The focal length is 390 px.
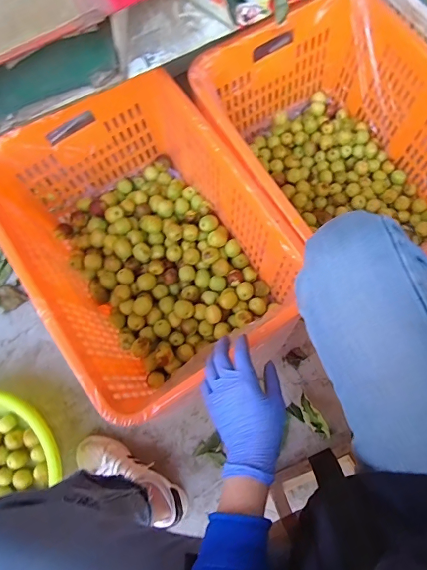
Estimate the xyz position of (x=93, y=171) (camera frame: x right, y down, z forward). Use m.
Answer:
(-0.243, -0.231, 0.829)

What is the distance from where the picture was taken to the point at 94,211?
0.856 metres

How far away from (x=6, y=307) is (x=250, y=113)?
26.25 inches

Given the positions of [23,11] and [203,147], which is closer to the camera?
[23,11]

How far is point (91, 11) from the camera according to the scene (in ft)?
1.763

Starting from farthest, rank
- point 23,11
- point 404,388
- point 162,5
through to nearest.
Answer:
point 162,5, point 23,11, point 404,388

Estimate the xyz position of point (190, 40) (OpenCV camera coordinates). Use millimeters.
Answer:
(-34, -383, 635)

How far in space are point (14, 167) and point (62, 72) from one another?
0.188 meters

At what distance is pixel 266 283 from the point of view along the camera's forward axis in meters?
0.782

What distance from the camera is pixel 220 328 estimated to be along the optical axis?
2.459 ft

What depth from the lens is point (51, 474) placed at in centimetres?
67.1

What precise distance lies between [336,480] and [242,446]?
103 mm

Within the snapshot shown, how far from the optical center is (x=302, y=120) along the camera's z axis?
89.3 cm

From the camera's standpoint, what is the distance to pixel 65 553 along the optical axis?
1.087 ft

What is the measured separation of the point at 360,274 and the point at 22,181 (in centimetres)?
64.3

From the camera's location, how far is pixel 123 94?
0.747 metres

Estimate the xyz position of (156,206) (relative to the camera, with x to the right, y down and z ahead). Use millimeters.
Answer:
(-118, -163, 837)

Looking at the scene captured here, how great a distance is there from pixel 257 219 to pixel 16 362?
59.4cm

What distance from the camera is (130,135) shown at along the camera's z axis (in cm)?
81.1

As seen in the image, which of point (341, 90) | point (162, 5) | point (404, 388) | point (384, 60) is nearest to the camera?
point (404, 388)

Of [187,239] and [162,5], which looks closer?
[162,5]

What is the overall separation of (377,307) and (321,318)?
0.192 ft

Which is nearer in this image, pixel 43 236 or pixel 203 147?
pixel 203 147
